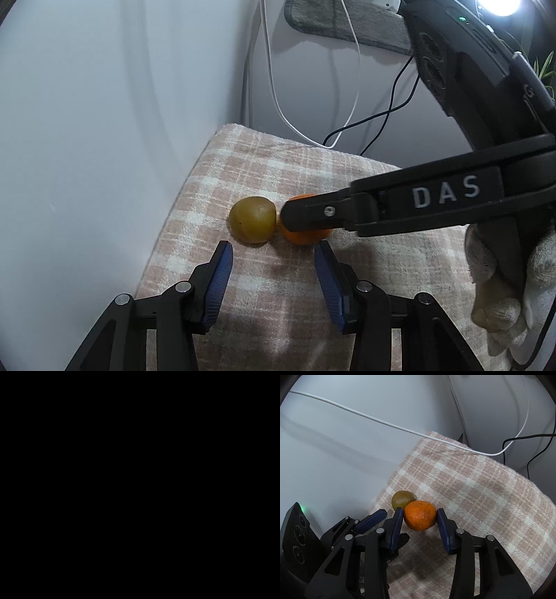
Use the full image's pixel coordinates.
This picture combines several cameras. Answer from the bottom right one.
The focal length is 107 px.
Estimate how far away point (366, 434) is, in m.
0.126
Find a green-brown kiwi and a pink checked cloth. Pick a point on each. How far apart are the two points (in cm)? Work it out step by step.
Green-brown kiwi: at (401, 499), depth: about 13.3 cm
Pink checked cloth: at (478, 496), depth: about 11.3 cm
Gap in the image plane: about 9.4 cm
Depth gap = 13.3 - 11.3 = 2.0 cm
Distance = sqrt(gap in the image plane^2 + depth gap^2) = sqrt(9.4^2 + 2.0^2) = 9.6 cm
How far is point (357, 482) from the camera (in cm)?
15.2
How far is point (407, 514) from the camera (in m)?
0.112
